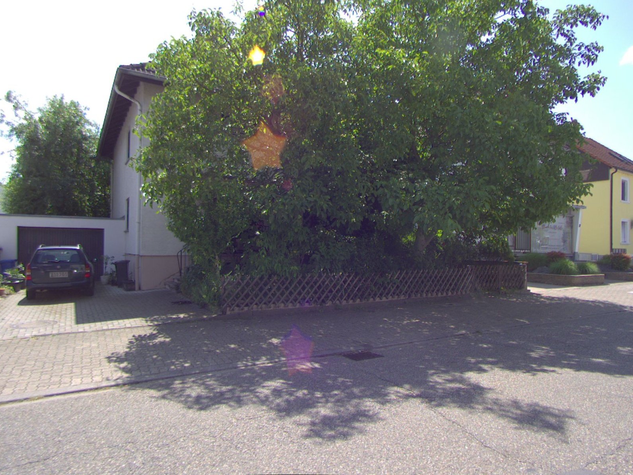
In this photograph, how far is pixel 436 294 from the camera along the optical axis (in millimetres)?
11747

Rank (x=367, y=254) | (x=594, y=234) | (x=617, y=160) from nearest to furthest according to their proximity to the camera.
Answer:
(x=367, y=254)
(x=594, y=234)
(x=617, y=160)

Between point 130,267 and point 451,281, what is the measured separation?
11013mm

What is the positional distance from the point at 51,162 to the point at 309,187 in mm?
15119

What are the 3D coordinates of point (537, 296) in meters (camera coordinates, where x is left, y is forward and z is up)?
(-6.67, 12.20, -1.72)

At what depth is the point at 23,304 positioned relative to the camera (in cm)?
835

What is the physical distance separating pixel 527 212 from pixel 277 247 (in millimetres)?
7324

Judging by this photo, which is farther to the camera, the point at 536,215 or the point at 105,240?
the point at 105,240

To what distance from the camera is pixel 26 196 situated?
61.3 feet

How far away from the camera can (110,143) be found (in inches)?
835

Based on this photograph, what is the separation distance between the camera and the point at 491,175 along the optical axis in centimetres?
991

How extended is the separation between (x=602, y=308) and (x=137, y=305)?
38.1 feet

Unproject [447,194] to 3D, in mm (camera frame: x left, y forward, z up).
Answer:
(-2909, 8884, 931)

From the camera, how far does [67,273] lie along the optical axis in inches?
409

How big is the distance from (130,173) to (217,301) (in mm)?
8053

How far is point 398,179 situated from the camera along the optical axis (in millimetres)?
9088

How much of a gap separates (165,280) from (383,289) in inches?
266

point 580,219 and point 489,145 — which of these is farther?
point 580,219

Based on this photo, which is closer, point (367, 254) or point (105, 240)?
point (367, 254)

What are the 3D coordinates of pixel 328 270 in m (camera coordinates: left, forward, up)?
(-0.31, 10.06, -0.82)

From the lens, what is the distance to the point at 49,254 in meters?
11.4

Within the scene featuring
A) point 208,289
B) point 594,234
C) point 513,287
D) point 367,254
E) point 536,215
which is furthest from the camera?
point 594,234

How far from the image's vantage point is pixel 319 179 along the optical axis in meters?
10.4
